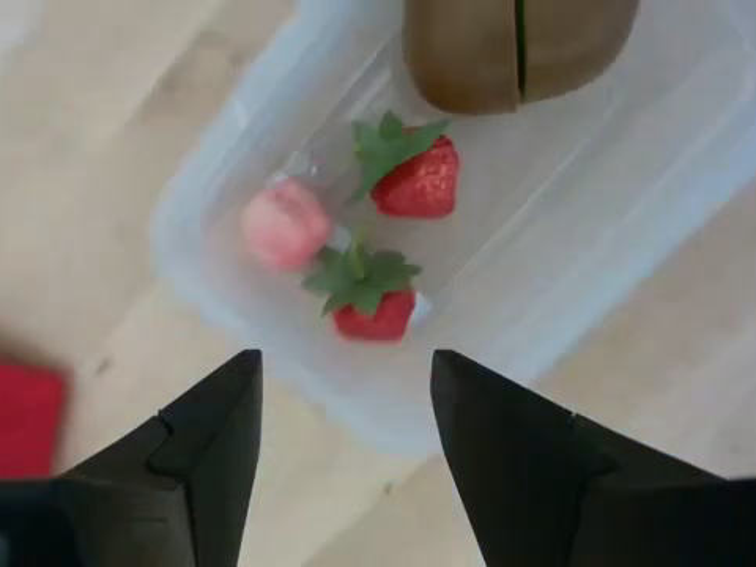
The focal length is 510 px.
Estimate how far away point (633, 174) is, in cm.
18.8
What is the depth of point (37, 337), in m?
0.21
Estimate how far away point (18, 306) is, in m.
0.21
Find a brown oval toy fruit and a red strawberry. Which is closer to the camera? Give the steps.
Brown oval toy fruit: at (501, 54), depth ≈ 13.8 cm
Red strawberry: at (380, 328), depth ≈ 18.2 cm
Comparison: 13.8 < 18.2
Answer: brown oval toy fruit
